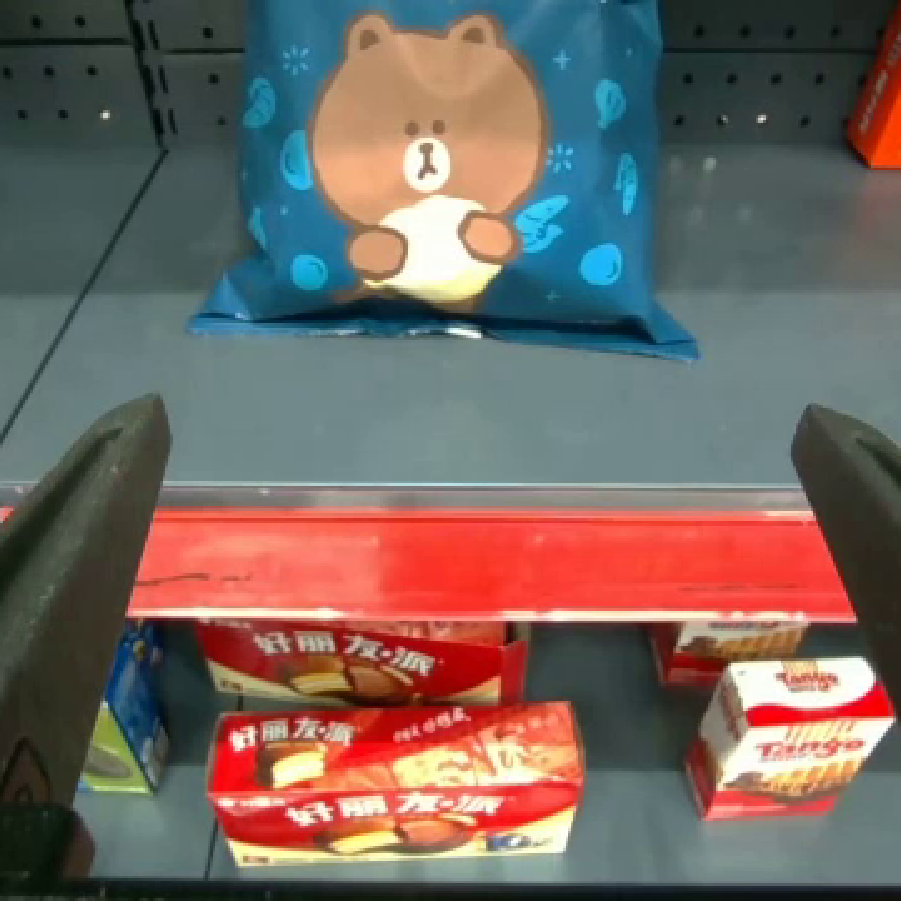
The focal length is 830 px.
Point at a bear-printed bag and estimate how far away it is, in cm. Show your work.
Pixel: (446, 171)
Edge pixels: (243, 157), (655, 179)
Size in the image = sqrt((655 - 243)^2 + (179 - 157)^2) = 413 px
Real size: about 14.5 cm
Depth = focal length * real size / size in the image = 830 * 14.5 / 413 = 29.1 cm
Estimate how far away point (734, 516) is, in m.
0.263
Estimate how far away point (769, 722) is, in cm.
49.4
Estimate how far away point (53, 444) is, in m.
0.290
